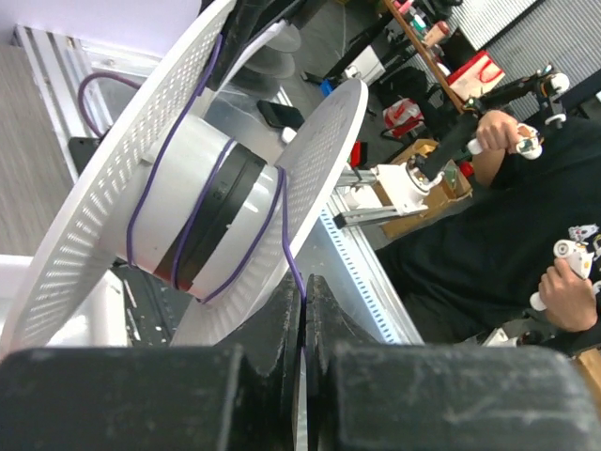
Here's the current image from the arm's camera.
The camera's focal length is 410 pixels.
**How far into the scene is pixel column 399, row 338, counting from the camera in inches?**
32.8 inches

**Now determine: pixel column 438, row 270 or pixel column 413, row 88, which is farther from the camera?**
pixel column 413, row 88

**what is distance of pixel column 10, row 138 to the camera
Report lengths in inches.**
20.4 inches

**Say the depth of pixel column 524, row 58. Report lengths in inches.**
137.5 inches

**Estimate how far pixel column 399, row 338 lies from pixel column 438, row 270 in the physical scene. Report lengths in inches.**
13.1 inches

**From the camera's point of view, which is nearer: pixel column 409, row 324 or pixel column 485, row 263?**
pixel column 409, row 324

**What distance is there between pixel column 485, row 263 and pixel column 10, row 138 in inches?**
40.3 inches

